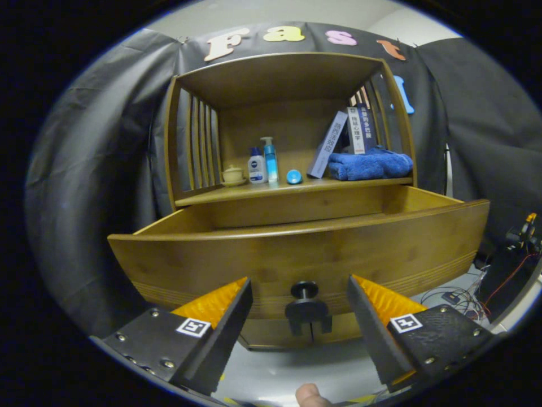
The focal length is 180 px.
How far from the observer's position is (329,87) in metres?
0.506

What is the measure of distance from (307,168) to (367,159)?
0.355 meters

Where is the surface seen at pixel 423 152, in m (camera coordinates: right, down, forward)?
(0.711, -0.294, 0.628)

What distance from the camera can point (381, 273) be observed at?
13.8cm

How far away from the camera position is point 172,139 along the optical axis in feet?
1.196

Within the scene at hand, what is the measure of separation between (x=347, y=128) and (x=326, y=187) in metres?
0.286

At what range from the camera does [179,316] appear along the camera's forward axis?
75mm

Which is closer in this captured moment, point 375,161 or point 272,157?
point 375,161

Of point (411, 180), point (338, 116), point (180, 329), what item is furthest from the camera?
point (338, 116)

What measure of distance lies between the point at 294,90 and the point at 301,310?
70.9 cm

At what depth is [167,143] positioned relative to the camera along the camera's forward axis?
1.152 feet

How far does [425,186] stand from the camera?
669mm

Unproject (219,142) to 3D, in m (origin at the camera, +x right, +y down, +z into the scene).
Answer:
(-0.211, -0.279, 0.687)

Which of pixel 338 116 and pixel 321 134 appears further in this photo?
pixel 321 134

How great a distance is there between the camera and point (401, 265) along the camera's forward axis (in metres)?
0.134

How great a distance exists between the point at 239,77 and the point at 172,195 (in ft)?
1.441

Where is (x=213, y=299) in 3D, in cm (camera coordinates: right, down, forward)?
(-4.3, 7.4, 10.8)

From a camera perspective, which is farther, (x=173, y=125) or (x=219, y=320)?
(x=173, y=125)

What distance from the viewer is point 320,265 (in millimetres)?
142

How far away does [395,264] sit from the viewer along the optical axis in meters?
0.135

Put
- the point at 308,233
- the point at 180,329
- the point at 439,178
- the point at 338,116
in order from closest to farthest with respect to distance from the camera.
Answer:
the point at 180,329 < the point at 308,233 < the point at 338,116 < the point at 439,178

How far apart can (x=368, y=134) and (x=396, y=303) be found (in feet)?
1.704

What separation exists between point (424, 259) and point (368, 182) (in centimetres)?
23.0
